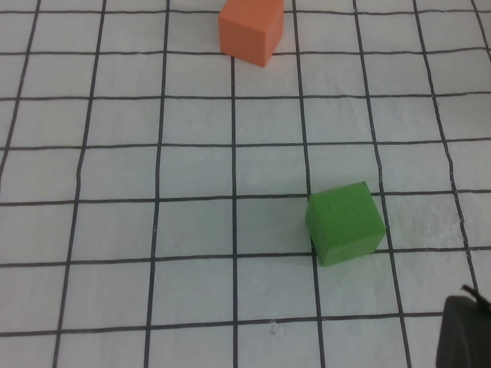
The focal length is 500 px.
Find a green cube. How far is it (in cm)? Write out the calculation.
Location: (343, 218)
Opposite edges: (335, 188), (355, 258)
Span in the image = √((355 - 335)² + (258 - 188)²) = 73 px
Real span ≈ 4.5 cm
Depth = focal length × real span / span in the image = 500 × 4.5 / 73 = 30.8 cm
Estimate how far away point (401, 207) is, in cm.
33.3
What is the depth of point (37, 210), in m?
0.313
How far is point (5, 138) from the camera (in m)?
0.334
